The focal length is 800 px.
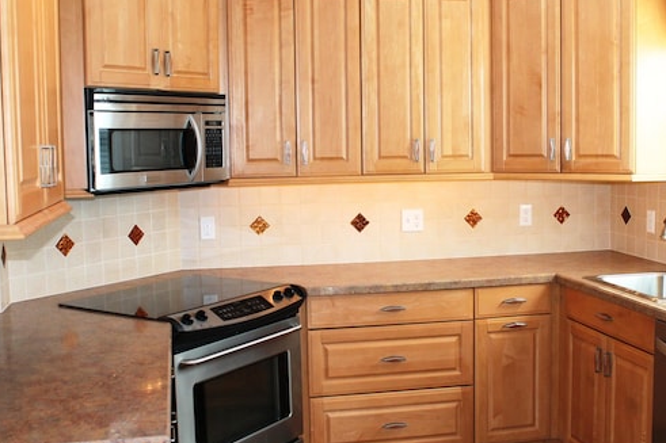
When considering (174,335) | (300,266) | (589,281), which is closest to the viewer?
(174,335)

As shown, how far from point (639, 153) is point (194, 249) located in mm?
2111

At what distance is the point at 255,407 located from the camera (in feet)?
10.4

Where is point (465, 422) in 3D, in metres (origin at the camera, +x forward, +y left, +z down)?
(3.61, -0.60, 0.90)

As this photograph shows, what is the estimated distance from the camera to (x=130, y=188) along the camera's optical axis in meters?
3.16

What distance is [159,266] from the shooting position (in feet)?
12.7

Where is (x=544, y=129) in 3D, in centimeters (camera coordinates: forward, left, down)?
(363, -96, -42)

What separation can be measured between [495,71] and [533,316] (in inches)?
44.9

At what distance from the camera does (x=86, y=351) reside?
8.16ft

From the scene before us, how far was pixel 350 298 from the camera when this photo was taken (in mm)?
3481

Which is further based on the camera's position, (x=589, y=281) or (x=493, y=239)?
(x=493, y=239)

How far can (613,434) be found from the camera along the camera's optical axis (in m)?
3.20

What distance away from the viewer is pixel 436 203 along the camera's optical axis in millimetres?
4096

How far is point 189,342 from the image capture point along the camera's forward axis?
2.83 metres

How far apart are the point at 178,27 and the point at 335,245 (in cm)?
132

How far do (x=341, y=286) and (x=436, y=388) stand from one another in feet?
2.11

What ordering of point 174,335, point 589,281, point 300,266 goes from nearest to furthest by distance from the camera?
point 174,335 → point 589,281 → point 300,266

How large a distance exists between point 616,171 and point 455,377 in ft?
3.78

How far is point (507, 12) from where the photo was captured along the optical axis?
3.66 metres

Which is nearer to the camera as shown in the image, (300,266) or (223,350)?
(223,350)

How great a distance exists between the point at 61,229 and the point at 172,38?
3.11 feet

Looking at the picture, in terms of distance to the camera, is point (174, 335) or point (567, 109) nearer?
point (174, 335)

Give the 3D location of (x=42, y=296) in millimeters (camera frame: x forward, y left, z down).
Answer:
(3385, 1209, 311)
